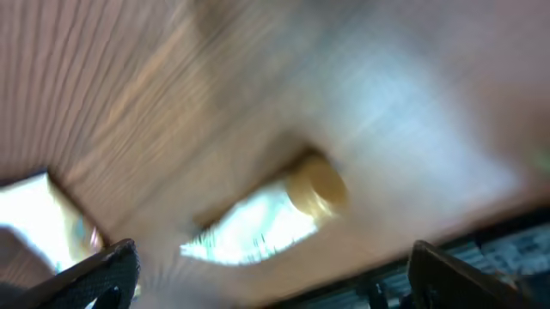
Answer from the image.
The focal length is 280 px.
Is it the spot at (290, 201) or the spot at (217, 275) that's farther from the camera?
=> The spot at (217, 275).
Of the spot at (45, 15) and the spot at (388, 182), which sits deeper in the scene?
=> The spot at (388, 182).
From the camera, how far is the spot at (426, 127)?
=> 23.3 cm.
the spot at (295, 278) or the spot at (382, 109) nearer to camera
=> The spot at (382, 109).
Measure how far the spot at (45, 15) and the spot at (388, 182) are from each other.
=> 30.9 cm.
